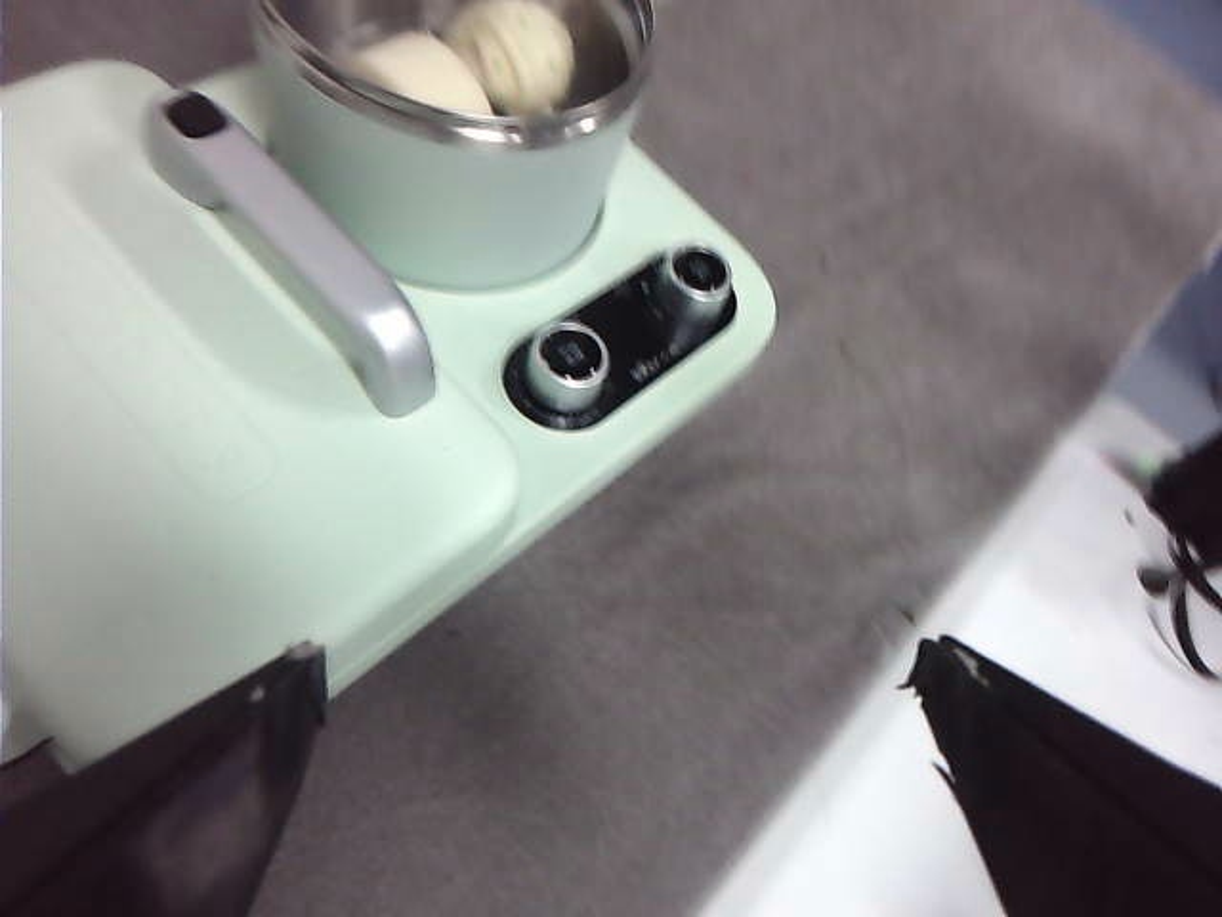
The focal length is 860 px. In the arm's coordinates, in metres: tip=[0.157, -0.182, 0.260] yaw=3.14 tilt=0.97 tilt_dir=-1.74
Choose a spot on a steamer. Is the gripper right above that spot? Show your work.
Steamer: at (461, 191)
Going straight down, the gripper lands at: (482, 901)
Gap right in the picture ~ -0.038 m
Gap up in the picture ~ 0.222 m
Picture right, in the arm's axes = (cos(yaw), sin(yaw)) = (cos(3.14), sin(3.14)) = (-1.000, 0.002)
Picture up, in the arm's axes = (-sin(yaw), cos(yaw)) = (-0.002, -1.000)
Move = gap right * picture right + gap up * picture up = -0.038 * (-1.000, 0.002) + 0.222 * (-0.002, -1.000) = (0.038, -0.222) m
Goal = tip + move = (0.157, -0.182) + (0.038, -0.222) = (0.195, -0.404) m
Distance to move = sqrt(0.038**2 + (-0.222)**2) = 0.225 m
Lined up (within 0.02 m)? 0.225 >= 0.02, so no
